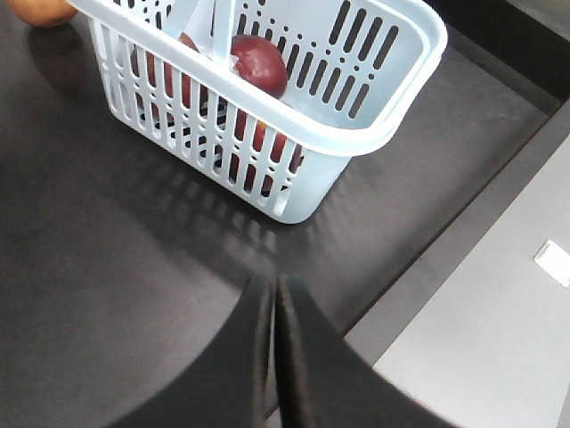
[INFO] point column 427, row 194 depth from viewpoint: 17.6 in
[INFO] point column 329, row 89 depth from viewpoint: 18.9 in
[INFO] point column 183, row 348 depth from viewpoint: 12.5 in
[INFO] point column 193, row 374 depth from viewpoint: 2.8 in
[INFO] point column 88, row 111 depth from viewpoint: 16.7 in
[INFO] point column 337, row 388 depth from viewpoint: 2.7 in
